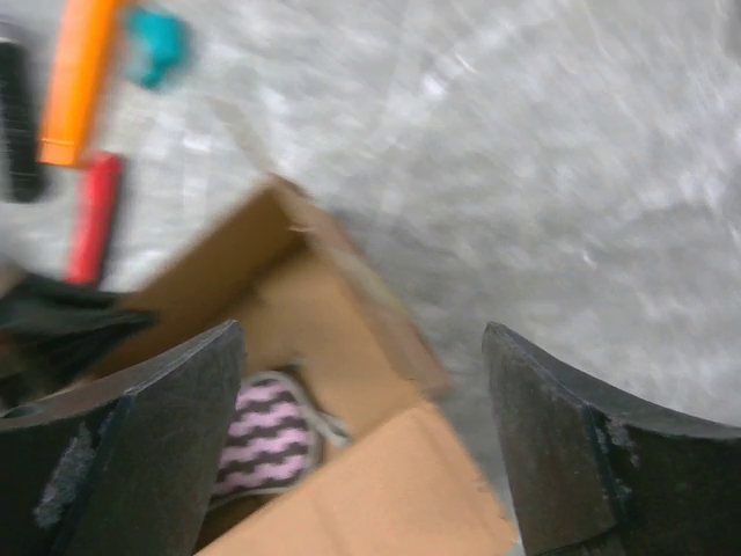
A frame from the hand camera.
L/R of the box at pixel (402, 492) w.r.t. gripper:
Right.
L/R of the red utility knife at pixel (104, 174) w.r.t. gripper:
Left.
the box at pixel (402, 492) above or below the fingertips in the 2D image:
Below.
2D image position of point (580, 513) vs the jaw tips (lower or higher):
Lower.
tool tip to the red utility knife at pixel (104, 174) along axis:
27.6 centimeters.
